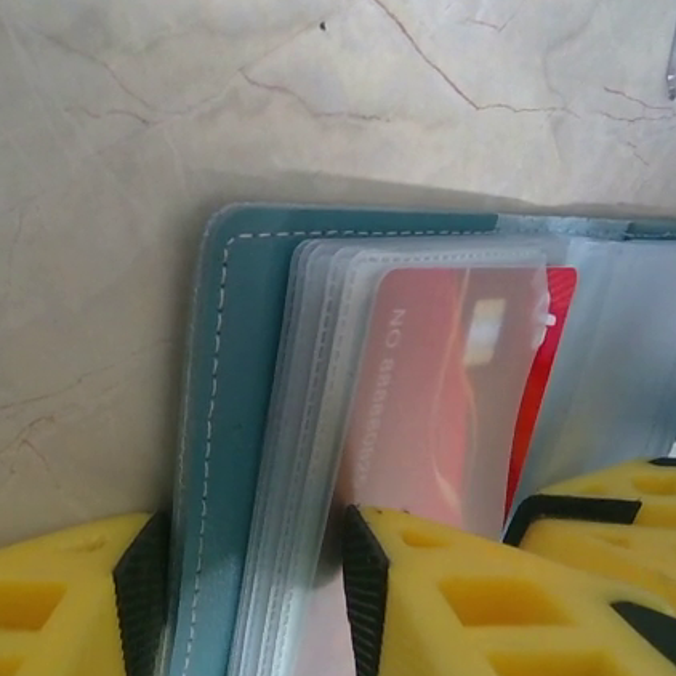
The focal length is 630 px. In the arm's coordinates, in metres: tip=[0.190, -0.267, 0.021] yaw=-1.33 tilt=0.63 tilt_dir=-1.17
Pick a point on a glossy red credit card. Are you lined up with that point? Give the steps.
Glossy red credit card: at (449, 396)
Going straight down, the gripper lands at: (252, 539)
Gap right in the picture ≈ 0.032 m
Gap up in the picture ≈ 0.017 m
Picture right, in the arm's axes = (cos(yaw), sin(yaw)) = (cos(-1.33), sin(-1.33)) = (0.238, -0.971)
Picture up, in the arm's axes = (-sin(yaw), cos(yaw)) = (0.971, 0.238)
Move = gap right × picture right + gap up × picture up = 0.032 × (0.238, -0.971) + 0.017 × (0.971, 0.238) = (0.024, -0.027) m
Target = tip + move = (0.190, -0.267) + (0.024, -0.027) = (0.214, -0.294) m
Length of the move = √(0.024² + (-0.027)²) = 0.036 m
Lined up (within 0.02 m)? 0.036 ≥ 0.02, so no
